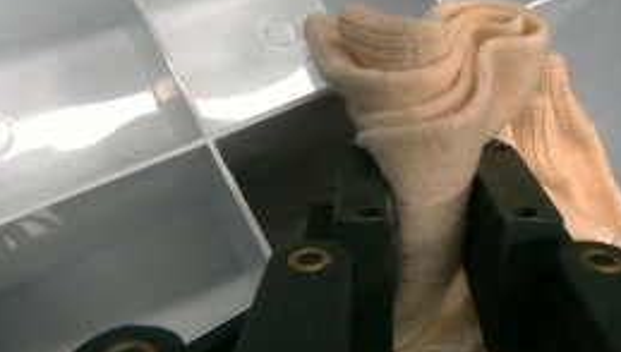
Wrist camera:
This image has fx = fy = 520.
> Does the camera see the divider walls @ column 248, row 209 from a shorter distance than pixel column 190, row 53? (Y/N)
Y
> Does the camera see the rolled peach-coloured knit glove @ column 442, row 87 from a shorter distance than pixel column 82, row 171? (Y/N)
Y
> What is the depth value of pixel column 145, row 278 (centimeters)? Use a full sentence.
Measured from the camera, pixel column 145, row 278 is 14.4 cm away.
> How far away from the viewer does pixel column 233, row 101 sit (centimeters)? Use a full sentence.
Seen from the camera, pixel column 233, row 101 lies at a depth of 16.0 cm.
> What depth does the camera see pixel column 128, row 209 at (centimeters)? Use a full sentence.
Pixel column 128, row 209 appears at a camera distance of 11.9 cm.
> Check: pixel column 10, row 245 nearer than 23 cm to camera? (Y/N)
Y
